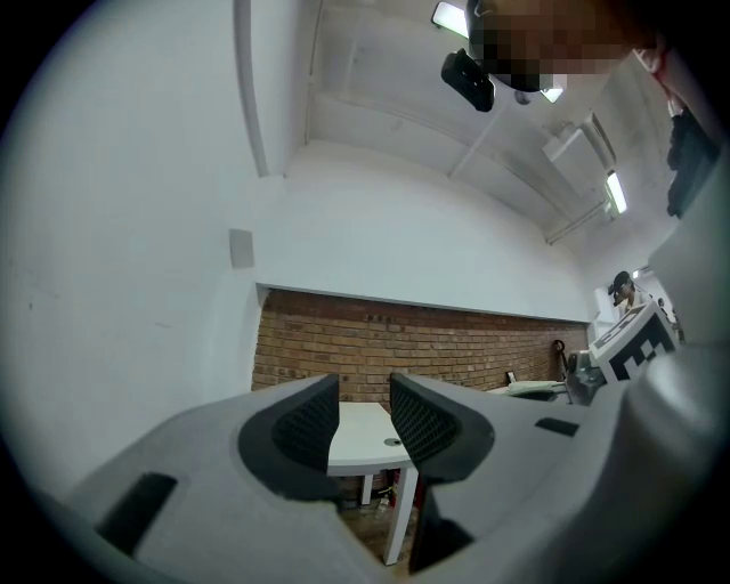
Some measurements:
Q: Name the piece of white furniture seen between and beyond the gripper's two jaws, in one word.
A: Table
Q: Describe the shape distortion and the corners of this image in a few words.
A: Fisheye distortion with dark corners
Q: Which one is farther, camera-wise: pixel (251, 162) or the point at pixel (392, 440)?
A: pixel (251, 162)
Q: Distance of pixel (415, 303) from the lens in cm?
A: 114.0 centimetres
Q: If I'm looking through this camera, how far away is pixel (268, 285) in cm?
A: 97.9 centimetres
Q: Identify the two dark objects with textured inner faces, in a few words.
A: The gripper's jaws
